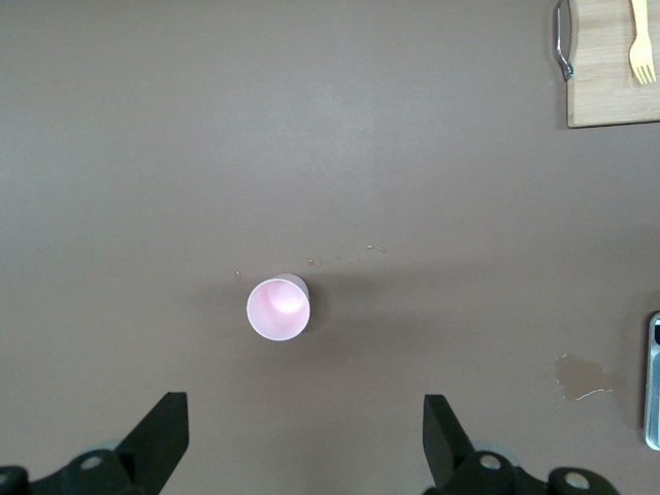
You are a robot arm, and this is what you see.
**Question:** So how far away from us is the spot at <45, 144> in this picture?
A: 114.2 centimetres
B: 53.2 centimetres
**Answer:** B

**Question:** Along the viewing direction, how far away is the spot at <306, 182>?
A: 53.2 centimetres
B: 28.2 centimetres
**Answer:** A

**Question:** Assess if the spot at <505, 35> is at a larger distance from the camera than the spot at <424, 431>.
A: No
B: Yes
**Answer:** B

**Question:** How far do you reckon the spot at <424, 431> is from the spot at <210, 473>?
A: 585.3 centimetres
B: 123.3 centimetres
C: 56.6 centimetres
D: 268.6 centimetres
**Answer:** C

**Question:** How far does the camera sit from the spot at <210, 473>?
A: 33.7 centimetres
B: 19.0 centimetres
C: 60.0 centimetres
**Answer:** C

